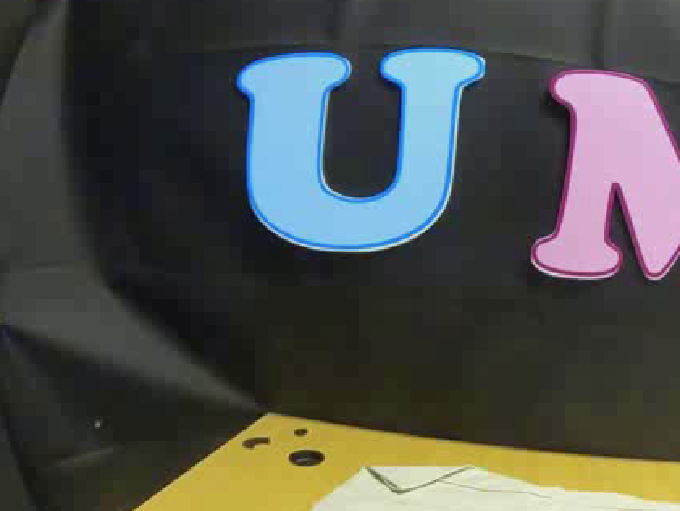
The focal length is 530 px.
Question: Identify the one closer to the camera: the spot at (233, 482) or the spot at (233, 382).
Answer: Should be the spot at (233, 482).

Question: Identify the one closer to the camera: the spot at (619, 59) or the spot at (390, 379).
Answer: Should be the spot at (619, 59).

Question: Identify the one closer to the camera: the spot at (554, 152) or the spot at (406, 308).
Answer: Should be the spot at (554, 152).

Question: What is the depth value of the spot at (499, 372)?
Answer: 67.2 centimeters.

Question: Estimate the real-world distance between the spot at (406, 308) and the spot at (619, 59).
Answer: Close to 47.2 centimeters.

